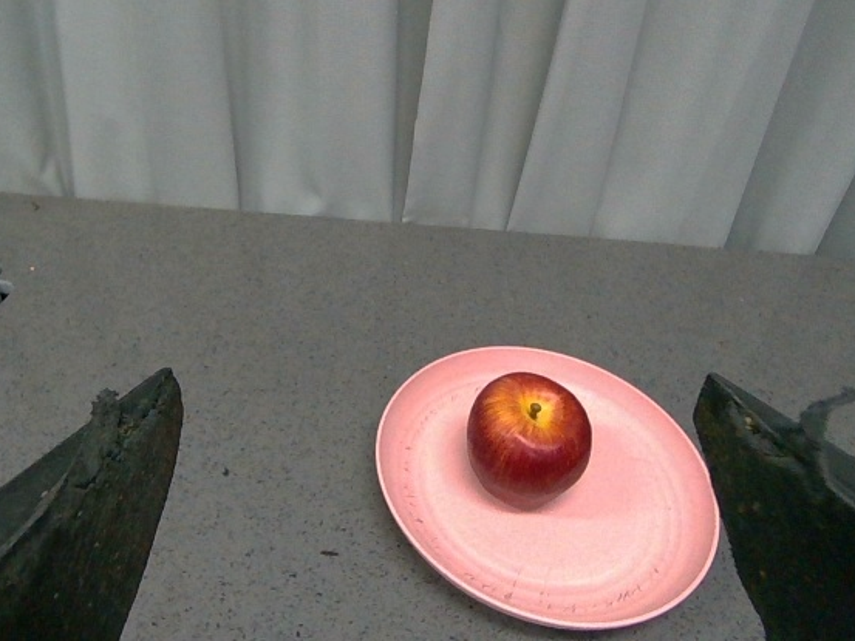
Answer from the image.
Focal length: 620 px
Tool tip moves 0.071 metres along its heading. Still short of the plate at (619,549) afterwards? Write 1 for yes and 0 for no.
1
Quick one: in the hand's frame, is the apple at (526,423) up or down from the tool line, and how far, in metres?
For the arm to point straight at the apple at (526,423), its up/down shift in gripper coordinates is 0.204 metres down.
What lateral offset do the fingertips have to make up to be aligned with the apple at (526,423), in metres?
Something like 0.084 metres right.
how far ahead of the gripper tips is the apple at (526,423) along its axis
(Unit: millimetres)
About 209 millimetres, forward only.
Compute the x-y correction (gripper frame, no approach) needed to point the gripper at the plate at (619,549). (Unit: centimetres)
Move the gripper 14.3 centimetres right and 27.5 centimetres down.
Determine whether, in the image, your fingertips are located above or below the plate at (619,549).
In the image, the fingertips are above the plate at (619,549).
